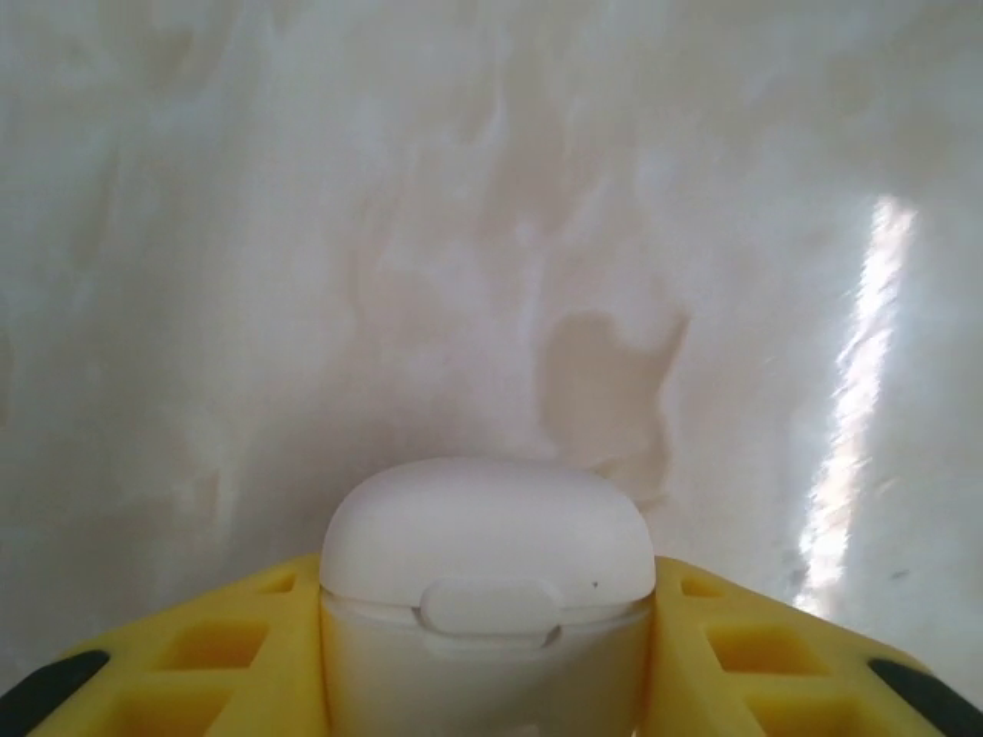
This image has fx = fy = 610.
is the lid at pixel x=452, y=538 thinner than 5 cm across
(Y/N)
Y.
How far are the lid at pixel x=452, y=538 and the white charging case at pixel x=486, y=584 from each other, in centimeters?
Approximately 0.7 cm.
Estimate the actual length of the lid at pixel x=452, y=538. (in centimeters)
Approximately 4.3 cm.
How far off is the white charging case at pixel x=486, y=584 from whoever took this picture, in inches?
Its depth is about 2.8 in.
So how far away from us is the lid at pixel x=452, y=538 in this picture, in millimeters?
I'd estimate 74 mm.
